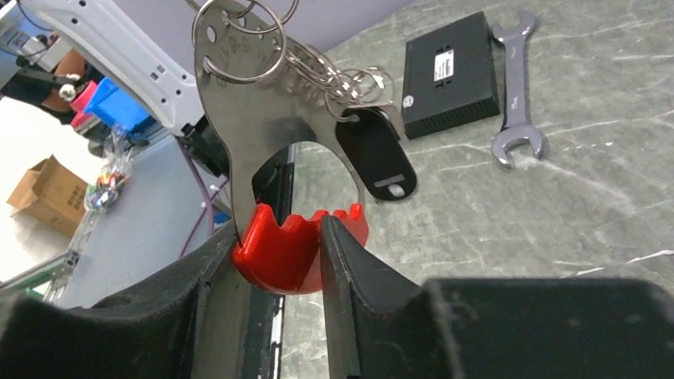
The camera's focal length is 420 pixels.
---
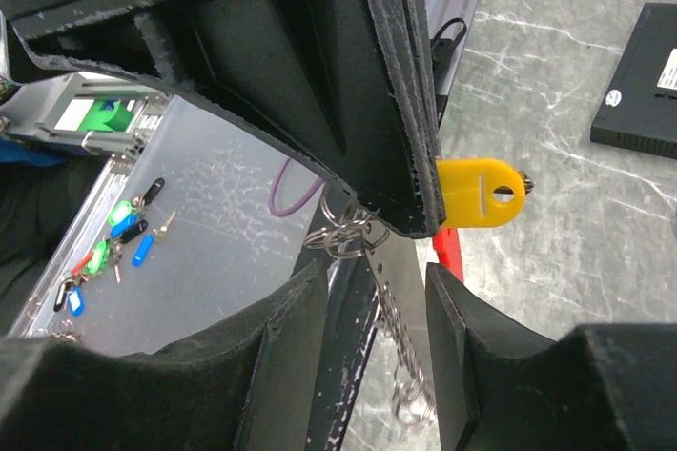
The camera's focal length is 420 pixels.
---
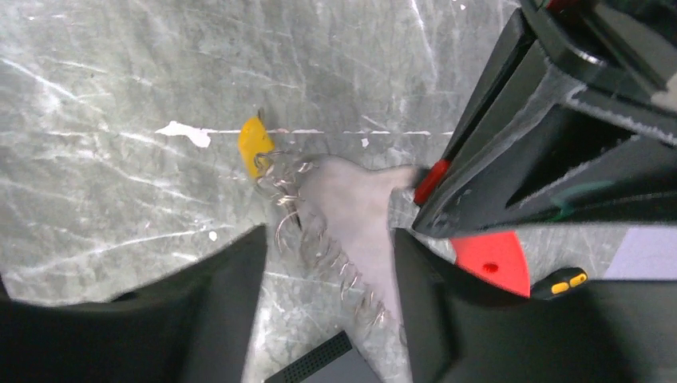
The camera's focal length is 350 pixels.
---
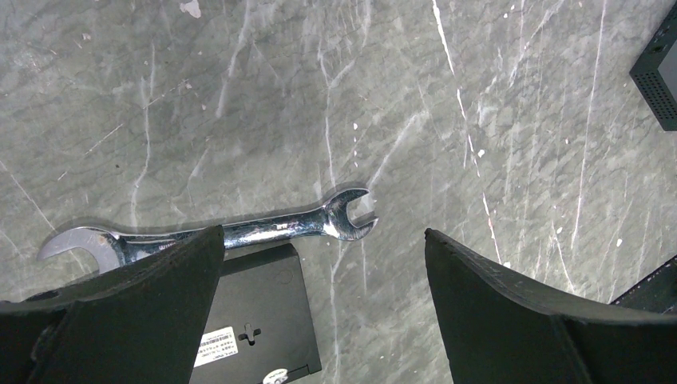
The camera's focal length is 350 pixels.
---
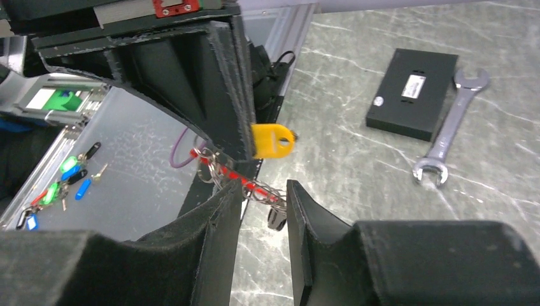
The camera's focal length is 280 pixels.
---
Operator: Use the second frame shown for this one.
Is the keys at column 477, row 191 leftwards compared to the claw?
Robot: No.
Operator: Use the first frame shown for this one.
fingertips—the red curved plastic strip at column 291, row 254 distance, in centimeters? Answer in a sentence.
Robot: I'd put it at 1.9 cm.
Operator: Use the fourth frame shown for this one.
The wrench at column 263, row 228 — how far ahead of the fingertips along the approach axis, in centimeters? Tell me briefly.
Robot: Roughly 5.9 cm ahead of the tips.
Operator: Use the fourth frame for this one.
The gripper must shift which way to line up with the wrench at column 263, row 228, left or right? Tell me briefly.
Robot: Looks like left.
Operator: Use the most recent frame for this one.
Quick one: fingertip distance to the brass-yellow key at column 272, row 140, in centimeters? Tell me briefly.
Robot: Close to 3.2 cm.
